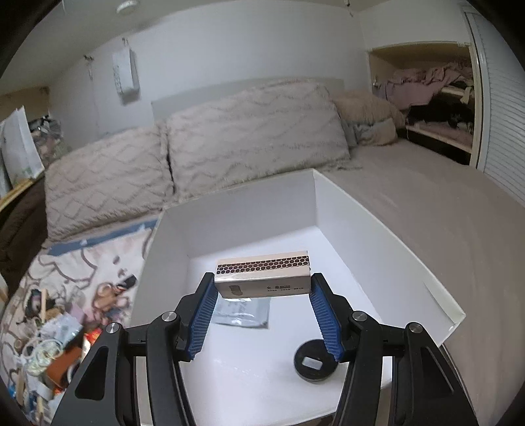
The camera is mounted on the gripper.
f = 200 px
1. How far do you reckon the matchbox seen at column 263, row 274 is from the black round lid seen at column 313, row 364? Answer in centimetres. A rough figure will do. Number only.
14
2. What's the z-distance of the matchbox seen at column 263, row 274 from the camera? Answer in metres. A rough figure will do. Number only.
0.11
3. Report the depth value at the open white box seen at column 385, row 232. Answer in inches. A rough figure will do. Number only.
7
